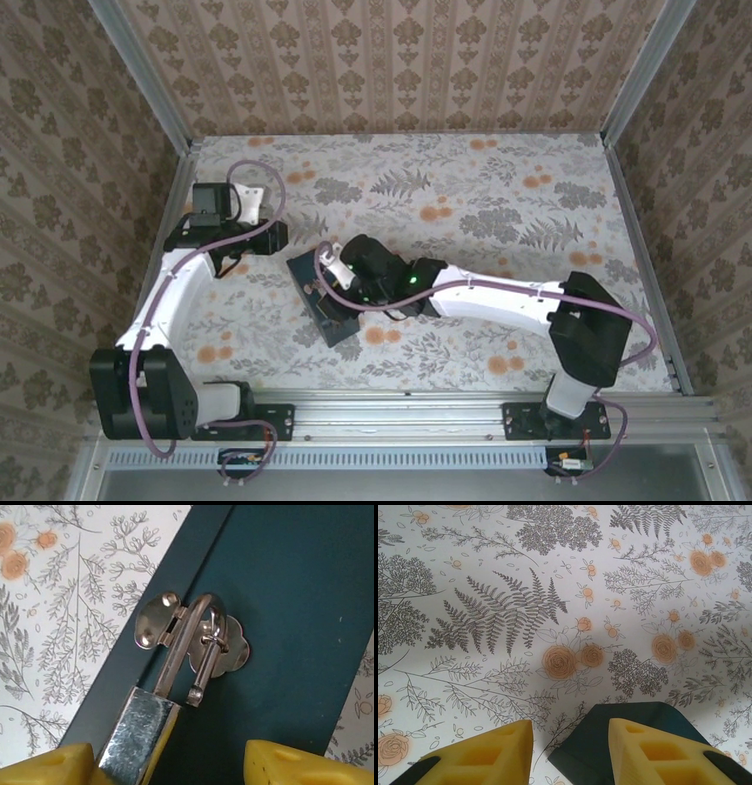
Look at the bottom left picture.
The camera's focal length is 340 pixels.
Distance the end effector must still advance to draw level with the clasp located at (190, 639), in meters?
~0.020m
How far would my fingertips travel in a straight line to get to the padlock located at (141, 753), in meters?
~0.014m
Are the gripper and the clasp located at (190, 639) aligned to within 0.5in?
no
